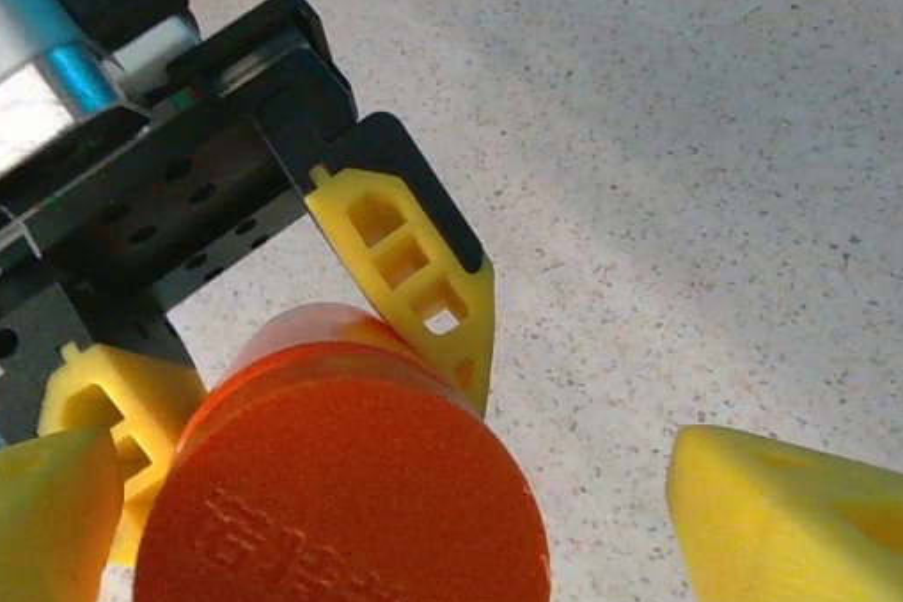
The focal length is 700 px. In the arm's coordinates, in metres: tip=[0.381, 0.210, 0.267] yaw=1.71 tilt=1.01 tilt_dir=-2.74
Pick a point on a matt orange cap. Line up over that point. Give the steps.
Matt orange cap: at (346, 506)
Spot straight below the gripper: (392, 462)
Error right in the image ~ 0.000 m
Error up in the image ~ -0.007 m
Image right, in the arm's axes = (cos(yaw), sin(yaw)) = (cos(1.71), sin(1.71)) = (-0.139, 0.990)
Image up, in the arm's axes = (-sin(yaw), cos(yaw)) = (-0.990, -0.139)
Move = error right * image right + error up * image up = 0.000 * (-0.139, 0.990) + (-0.007) * (-0.990, -0.139) = (0.007, 0.001) m
Target = tip + move = (0.381, 0.210) + (0.007, 0.001) = (0.388, 0.211) m
Distance to move = sqrt(0.007**2 + 0.001**2) = 0.007 m
Lined up before moving (within 0.02 m)? 0.007 < 0.02, so yes
